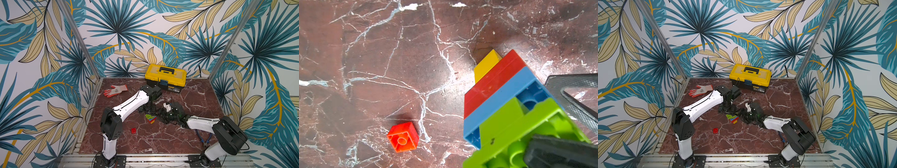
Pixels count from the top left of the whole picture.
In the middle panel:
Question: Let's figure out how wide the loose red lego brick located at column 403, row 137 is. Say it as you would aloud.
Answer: Four centimetres.

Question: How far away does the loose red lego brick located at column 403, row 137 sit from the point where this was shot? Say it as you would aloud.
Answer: Twenty-three centimetres.

